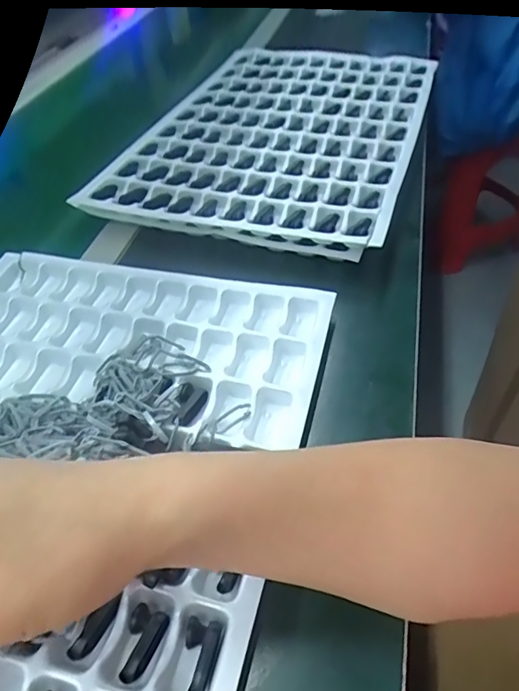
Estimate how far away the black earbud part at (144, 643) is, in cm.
27.2
